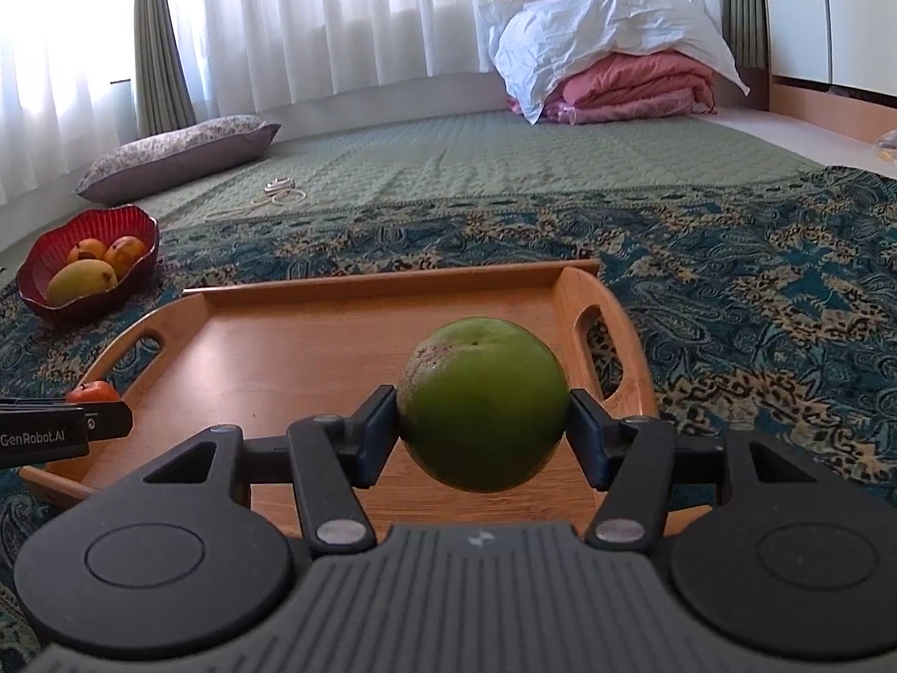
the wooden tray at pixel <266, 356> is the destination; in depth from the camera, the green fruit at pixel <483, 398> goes farther
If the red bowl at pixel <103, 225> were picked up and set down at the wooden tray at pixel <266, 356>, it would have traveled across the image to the right.
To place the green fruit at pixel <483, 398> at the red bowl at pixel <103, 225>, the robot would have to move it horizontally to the left in the image.
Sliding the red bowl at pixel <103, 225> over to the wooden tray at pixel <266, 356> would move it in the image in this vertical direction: down.
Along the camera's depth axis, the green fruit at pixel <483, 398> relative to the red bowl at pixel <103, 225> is closer.
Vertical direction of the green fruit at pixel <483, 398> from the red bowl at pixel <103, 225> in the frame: down
